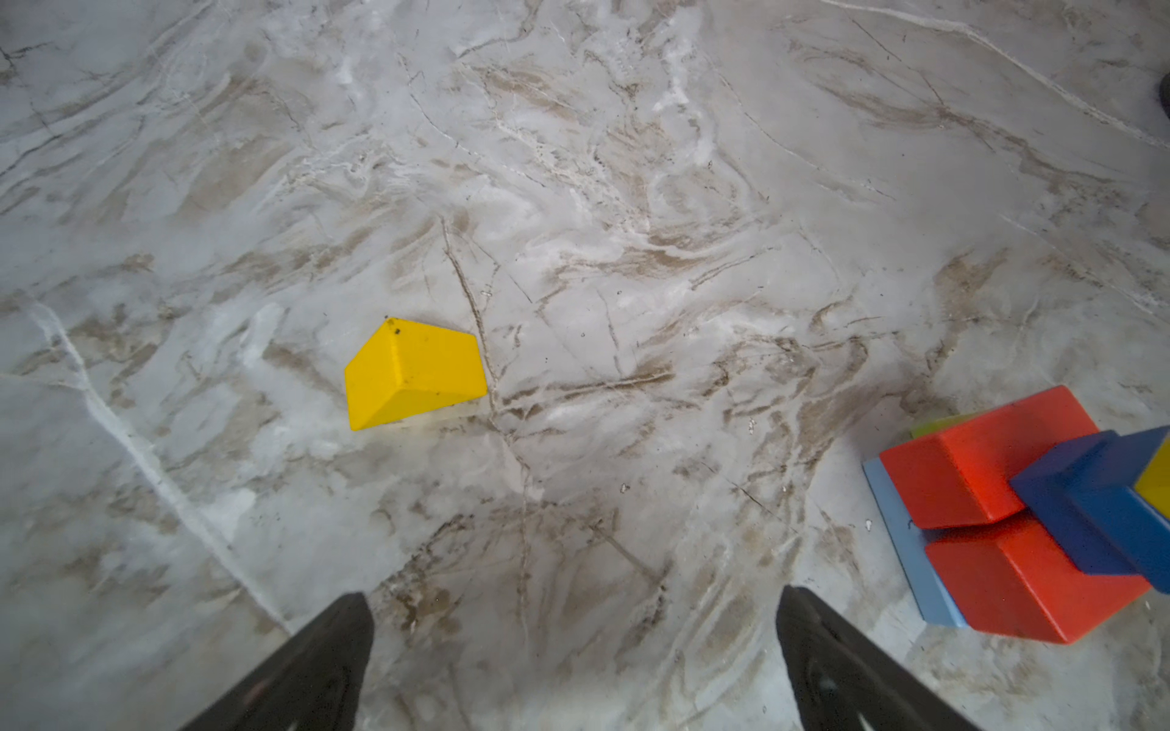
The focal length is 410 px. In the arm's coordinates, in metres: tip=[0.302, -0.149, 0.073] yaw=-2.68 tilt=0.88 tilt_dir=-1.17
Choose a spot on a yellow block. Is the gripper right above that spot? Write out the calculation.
Yellow block: pixel (416, 371)
Spot straight below the gripper: (561, 605)
Offset right in the image ≈ -0.057 m
Offset up in the image ≈ 0.076 m
Image right, in the arm's axes = (cos(yaw), sin(yaw)) = (cos(-2.68), sin(-2.68)) = (-0.895, -0.445)
Image up, in the arm's axes = (-sin(yaw), cos(yaw)) = (0.445, -0.895)
Move = offset right × image right + offset up × image up = -0.057 × (-0.895, -0.445) + 0.076 × (0.445, -0.895) = (0.085, -0.043) m
New position = tip + move = (0.302, -0.149) + (0.085, -0.043) = (0.387, -0.192) m
Length of the move = √(0.085² + (-0.043)²) = 0.095 m
Lined up (within 0.02 m)? 0.095 ≥ 0.02, so no
